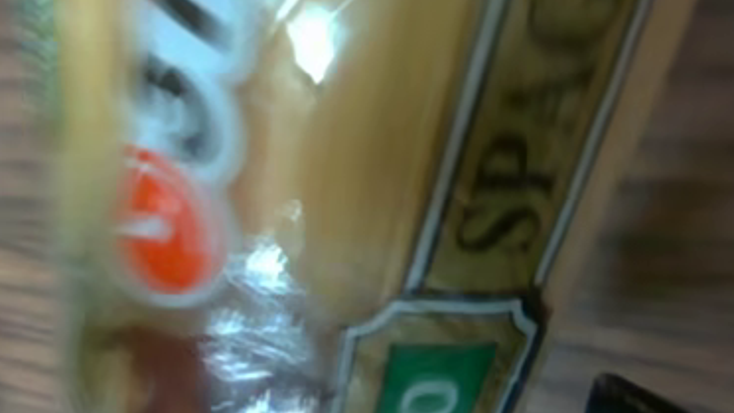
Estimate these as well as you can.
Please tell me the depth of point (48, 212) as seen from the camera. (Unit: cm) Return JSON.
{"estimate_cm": 12.4}
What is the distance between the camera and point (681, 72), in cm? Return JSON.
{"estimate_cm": 9.4}
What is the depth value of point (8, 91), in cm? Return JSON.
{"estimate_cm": 11.2}
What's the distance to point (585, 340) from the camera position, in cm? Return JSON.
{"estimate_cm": 11.8}
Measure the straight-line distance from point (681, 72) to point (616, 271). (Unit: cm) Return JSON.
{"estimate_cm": 3.3}
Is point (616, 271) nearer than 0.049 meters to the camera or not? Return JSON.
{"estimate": false}
